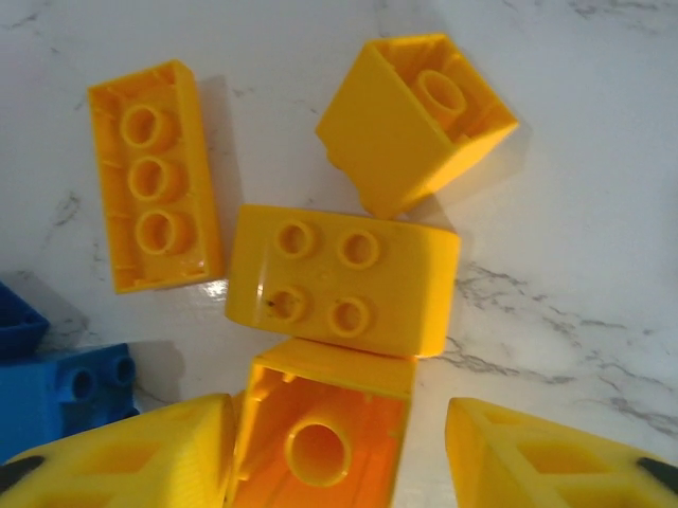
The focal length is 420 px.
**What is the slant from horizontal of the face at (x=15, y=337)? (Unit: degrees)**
90

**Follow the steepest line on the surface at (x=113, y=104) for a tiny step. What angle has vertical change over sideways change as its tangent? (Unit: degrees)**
12

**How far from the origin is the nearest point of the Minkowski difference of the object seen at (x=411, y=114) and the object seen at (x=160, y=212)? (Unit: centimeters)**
4

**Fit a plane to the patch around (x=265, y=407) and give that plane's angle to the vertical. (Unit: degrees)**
27

